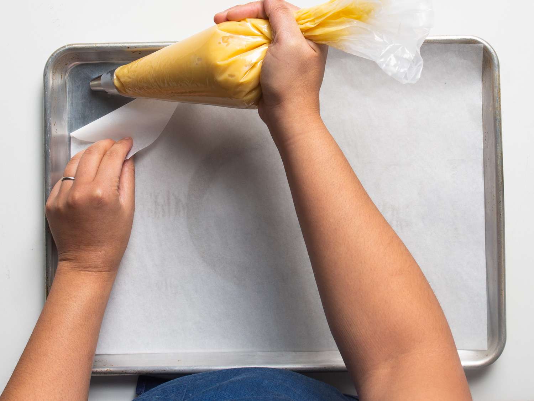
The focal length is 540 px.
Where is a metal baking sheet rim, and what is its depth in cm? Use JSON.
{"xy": [287, 360], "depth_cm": 54.1}
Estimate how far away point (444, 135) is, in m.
0.546
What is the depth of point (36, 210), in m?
0.558
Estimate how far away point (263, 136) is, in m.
0.542
